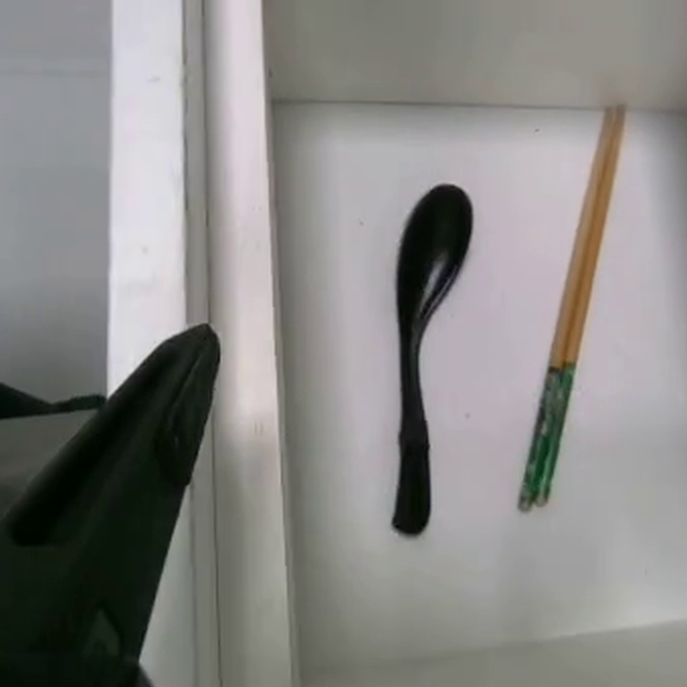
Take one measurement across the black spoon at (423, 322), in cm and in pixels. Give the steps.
Physical size: about 16.0 cm
Endpoints: (394, 524), (443, 184)
Apparent size = sqrt((443 - 394)^2 + (524 - 184)^2) = 344 px
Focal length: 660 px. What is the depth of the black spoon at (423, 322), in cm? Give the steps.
Distance = focal length * physical size / apparent size = 660 * 16.0 / 344 = 30.7 cm
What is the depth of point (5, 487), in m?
0.391
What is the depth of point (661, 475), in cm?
31.6
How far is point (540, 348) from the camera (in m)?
0.324
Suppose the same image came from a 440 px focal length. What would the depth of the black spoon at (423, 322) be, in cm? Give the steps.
Distance = focal length * physical size / apparent size = 440 * 16.0 / 344 = 20.5 cm
